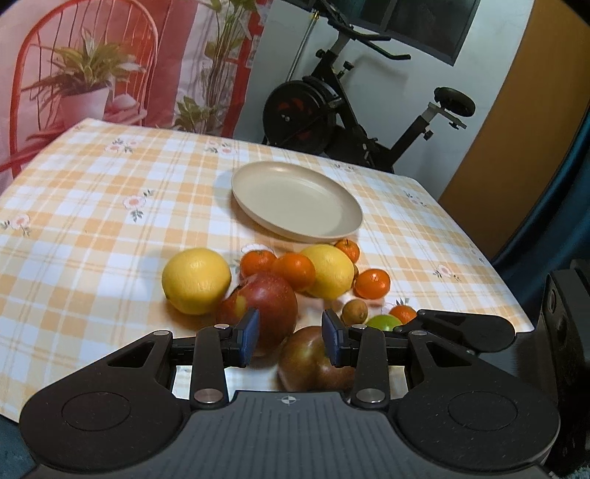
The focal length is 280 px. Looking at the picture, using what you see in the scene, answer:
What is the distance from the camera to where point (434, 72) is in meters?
1.100

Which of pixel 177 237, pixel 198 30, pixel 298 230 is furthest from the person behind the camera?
pixel 198 30

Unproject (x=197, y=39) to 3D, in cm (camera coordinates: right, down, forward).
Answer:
(-28.0, -64.2, 62.4)

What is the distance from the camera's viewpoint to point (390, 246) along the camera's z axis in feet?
1.349

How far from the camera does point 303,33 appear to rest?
135.1cm

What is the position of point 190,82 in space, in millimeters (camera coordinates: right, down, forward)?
(-318, -540, 732)

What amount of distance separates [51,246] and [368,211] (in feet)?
1.570

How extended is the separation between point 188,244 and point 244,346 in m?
0.216

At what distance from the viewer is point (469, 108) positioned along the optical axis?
86.1cm

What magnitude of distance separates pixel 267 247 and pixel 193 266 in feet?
0.422

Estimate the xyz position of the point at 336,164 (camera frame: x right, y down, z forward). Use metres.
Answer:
(0.107, -0.194, 0.600)

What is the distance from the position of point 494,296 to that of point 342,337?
0.471m

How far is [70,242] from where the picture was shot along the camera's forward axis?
0.769ft

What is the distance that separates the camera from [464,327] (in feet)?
0.553

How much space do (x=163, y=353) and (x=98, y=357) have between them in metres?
0.153

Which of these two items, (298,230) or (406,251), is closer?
(298,230)

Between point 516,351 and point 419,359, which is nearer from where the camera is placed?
point 419,359

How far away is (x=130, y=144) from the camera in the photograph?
0.416m

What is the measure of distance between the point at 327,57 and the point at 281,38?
38.0cm

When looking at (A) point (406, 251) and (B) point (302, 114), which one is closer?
(A) point (406, 251)

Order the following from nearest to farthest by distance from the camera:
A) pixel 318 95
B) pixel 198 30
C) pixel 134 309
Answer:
pixel 134 309
pixel 198 30
pixel 318 95

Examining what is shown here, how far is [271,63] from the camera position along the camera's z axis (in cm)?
137.4

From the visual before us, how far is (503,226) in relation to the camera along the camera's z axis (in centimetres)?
75.9
